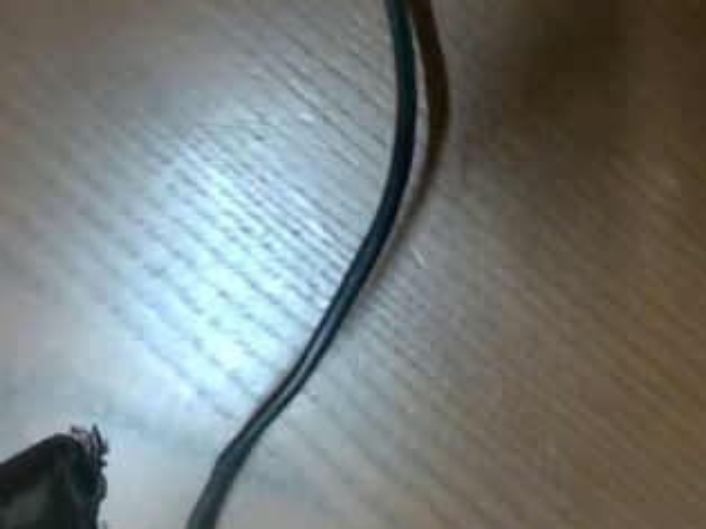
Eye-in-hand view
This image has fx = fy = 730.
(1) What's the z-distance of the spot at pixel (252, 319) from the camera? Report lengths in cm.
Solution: 19.6 cm
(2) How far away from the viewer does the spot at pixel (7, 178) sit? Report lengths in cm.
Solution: 19.7 cm
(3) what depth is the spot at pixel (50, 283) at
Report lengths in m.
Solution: 0.206 m
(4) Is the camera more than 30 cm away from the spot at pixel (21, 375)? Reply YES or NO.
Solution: NO
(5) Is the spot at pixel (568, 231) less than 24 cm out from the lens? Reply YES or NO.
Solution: YES
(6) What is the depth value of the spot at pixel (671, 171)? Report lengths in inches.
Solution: 6.2 in
